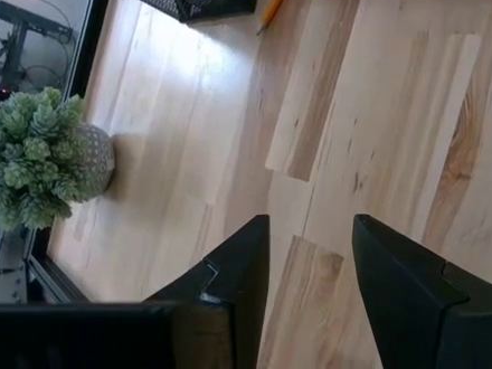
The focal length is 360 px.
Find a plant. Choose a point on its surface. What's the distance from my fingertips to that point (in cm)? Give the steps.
Where the fingertips would meet: pixel (318, 234), depth ~ 11.0 cm
Plant: pixel (20, 167), depth ~ 33.3 cm
Forward = object depth - fingertip depth = 33.3 - 11.0 = 22.3 cm
Right of the fingertips ~ -25.6 cm
Down from the fingertips ~ -2.3 cm
Distance = sqrt(forward**2 + right**2 + down**2) = sqrt(22.3**2 + (-25.6)**2 + (-2.3)**2) = 34.0 cm
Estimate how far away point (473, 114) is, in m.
0.199
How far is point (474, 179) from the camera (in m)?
0.195
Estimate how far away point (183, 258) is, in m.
0.331
